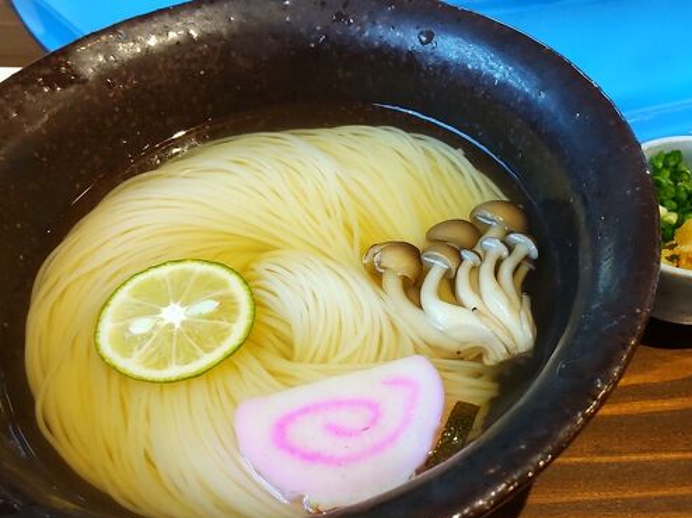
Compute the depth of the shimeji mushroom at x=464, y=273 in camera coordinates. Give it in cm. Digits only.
34.5
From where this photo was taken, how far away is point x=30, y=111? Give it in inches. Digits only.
13.5
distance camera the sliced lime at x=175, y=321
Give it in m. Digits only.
0.336
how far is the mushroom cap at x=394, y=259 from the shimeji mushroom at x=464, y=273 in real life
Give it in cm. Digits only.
2.1
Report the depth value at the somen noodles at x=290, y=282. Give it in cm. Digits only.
35.7
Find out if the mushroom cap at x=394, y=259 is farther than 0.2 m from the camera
yes
